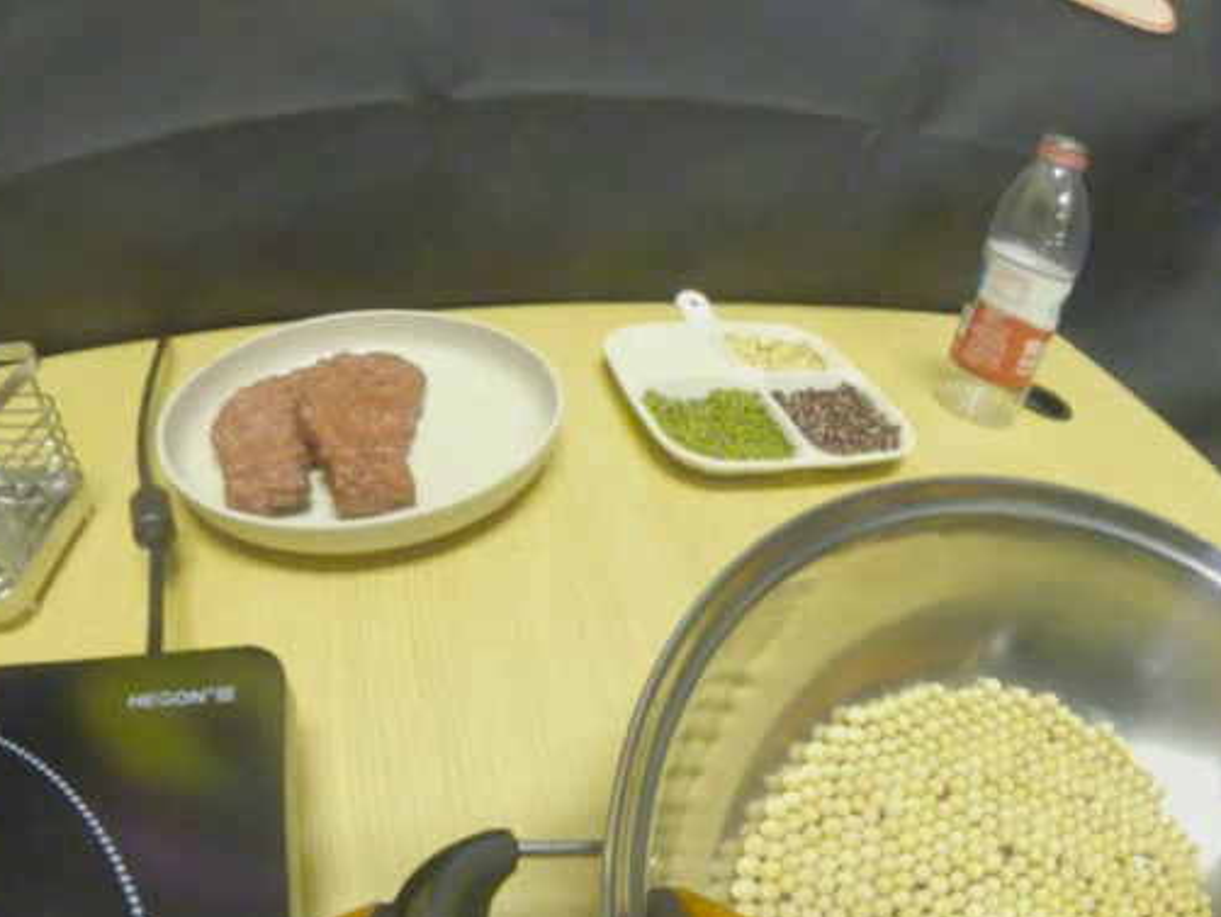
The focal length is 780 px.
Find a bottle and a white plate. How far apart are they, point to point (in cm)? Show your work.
Bottle: pixel (1047, 224), depth ~ 35.4 cm
White plate: pixel (494, 395), depth ~ 45.7 cm
Offset in the image plane ~ 36.7 cm
Depth offset = 45.7 - 35.4 = 10.3 cm
Distance = sqrt(offset in the image plane**2 + depth offset**2) = sqrt(36.7**2 + 10.3**2) = 38.1 cm
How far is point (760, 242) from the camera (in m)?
0.536
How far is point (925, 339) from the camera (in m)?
0.558
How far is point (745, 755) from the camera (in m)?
0.210
